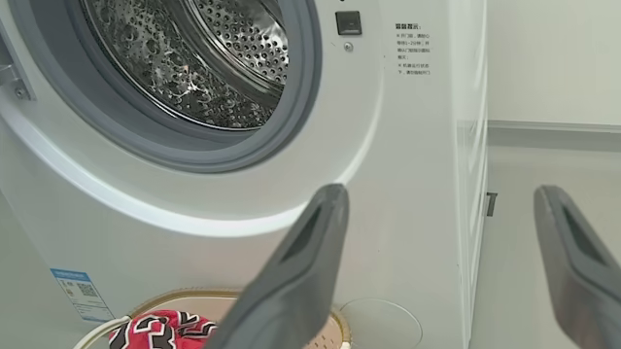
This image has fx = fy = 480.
How far away does the surface at 262,202 sit from the point where this was shot? [mm] Answer: Depth: 542 mm.
How far away does the surface at 348,335 sit from the point where this was shot? [mm] Answer: Maybe 502 mm.
The surface at 561,171 closer than 2000 mm to the lens? Return a boolean. Answer: true
How far off is the surface at 545,140 from whoever took this picture? [mm] Answer: Its depth is about 1028 mm.
Depth to the surface at 3,275, please. [mm] Answer: Looks like 960 mm.
Please determine how far apart the surface at 545,140 and the surface at 262,202 are. [mm] Answer: approx 770 mm
